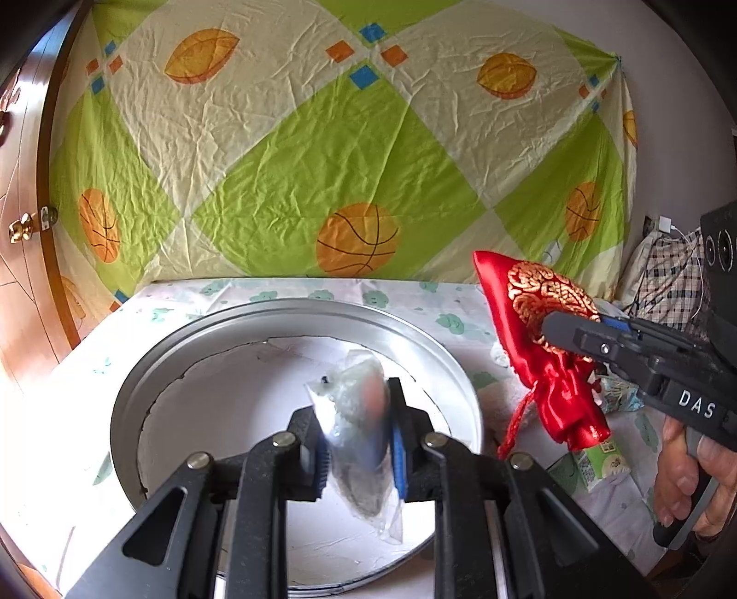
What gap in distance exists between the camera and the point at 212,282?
0.49 m

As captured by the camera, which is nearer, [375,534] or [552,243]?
[375,534]

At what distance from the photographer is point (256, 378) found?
0.26 meters

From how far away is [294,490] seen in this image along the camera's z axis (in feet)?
0.22

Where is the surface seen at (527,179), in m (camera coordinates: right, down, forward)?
(0.332, -0.271, 0.441)

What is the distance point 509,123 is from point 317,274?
47.5 cm

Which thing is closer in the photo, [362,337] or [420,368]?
[420,368]

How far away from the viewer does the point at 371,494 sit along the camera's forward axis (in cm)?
9.4

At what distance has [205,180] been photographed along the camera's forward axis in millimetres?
385

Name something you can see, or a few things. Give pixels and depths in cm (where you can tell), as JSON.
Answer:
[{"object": "green tissue pack", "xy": [594, 466]}, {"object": "patterned sheet", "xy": [323, 152], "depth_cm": 39.1}, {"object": "round metal tin", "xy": [286, 318], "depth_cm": 30.2}, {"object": "clear plastic packet", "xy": [364, 443]}]

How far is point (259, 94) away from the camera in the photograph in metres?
0.33

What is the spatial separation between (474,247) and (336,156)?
12.57 inches

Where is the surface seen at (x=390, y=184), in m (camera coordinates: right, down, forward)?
(0.050, -0.217, 0.429)

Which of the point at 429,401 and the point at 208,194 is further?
the point at 208,194

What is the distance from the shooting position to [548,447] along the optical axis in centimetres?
17.2

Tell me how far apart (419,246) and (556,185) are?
1.172ft

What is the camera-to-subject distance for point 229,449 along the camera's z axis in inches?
7.34

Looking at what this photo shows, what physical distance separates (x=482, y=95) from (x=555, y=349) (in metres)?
0.49
